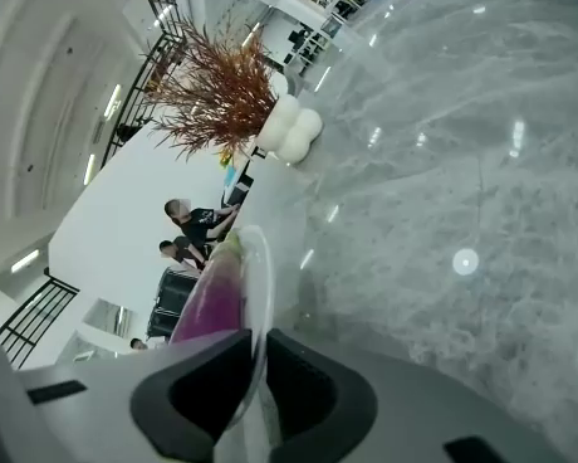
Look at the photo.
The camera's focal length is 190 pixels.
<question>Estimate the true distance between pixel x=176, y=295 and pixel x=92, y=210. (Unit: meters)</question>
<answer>2.108</answer>
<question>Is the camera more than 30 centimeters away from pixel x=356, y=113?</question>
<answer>No</answer>
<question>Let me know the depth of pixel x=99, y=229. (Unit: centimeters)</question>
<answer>233.7</answer>
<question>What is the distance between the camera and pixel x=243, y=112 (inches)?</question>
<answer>9.1</answer>
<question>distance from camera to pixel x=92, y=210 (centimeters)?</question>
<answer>221.2</answer>
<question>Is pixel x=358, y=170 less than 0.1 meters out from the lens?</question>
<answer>No</answer>
